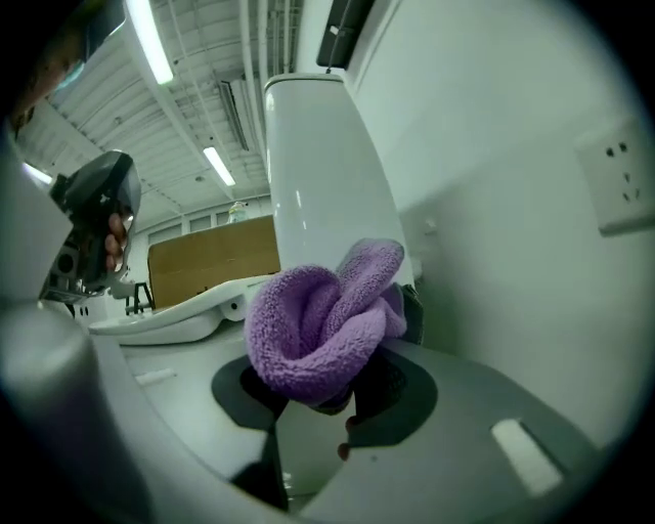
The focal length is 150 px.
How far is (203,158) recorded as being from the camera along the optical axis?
2.080 meters

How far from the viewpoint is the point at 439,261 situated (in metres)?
0.249

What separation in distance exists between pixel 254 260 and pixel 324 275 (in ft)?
1.522

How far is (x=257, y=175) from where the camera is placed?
331.4cm

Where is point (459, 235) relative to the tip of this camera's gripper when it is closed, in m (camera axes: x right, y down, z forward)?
(0.218, -0.085, 0.095)

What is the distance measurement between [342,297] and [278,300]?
3.3 cm

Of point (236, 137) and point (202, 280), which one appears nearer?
point (202, 280)

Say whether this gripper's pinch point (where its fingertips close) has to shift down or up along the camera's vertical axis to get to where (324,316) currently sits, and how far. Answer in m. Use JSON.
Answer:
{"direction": "up", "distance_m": 0.021}

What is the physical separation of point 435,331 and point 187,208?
5.436 m

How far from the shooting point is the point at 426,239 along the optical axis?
0.273 m

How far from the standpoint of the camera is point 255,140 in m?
2.104

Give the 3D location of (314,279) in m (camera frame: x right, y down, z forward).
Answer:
(-0.006, 0.013, 0.081)

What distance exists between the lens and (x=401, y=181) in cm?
30.3

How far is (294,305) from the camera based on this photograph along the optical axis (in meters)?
0.073

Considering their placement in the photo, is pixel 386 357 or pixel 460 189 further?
pixel 460 189

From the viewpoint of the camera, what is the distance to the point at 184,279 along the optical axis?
1.402 ft

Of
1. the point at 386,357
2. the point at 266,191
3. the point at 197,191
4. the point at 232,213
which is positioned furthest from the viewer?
the point at 266,191

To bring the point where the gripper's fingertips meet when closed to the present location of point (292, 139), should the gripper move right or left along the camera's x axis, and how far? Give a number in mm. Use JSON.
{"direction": "left", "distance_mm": 28}

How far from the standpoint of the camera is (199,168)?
2.395 m

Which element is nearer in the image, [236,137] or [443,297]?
[443,297]

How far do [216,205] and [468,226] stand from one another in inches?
203.21

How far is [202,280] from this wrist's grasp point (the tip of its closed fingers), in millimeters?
536

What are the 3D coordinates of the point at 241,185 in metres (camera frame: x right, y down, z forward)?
(-2.209, -1.812, 3.497)

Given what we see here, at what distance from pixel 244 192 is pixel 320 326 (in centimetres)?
474.4

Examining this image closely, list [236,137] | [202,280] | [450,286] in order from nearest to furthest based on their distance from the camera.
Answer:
[450,286] < [202,280] < [236,137]

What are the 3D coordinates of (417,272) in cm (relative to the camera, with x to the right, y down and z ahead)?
(18.9, 3.5, 29.6)
